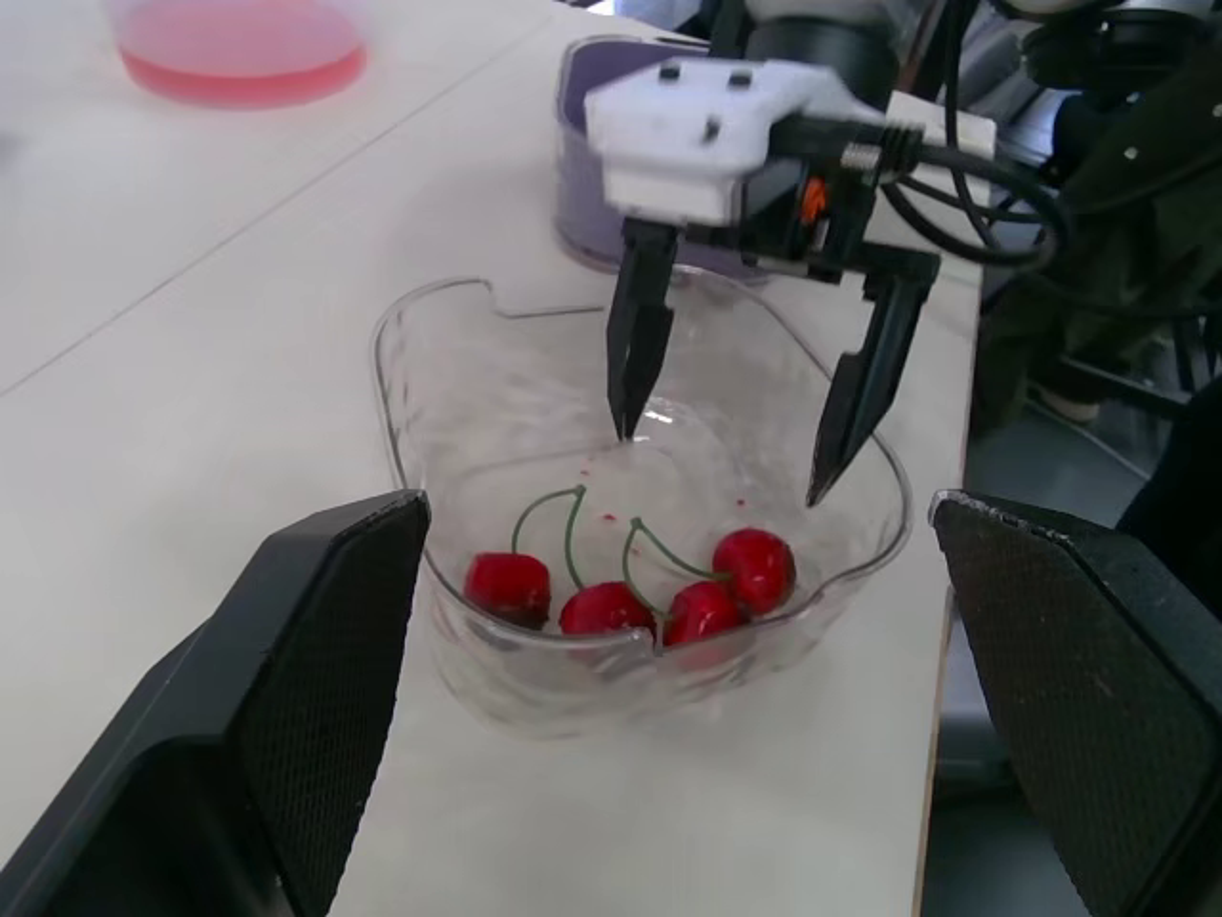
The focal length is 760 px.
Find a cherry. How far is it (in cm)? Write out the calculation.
Position in the image: (757, 562)
Edge pixels: (733, 533), (783, 602)
Span in pixels = √((783 - 733)² + (602 - 533)²) = 85 px
Actual span ≈ 3.0 cm
Depth = focal length × actual span / span in pixels = 760 × 3.0 / 85 = 26.8 cm
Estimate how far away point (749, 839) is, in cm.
22.0
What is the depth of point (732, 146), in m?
0.164
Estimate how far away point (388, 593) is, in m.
0.084
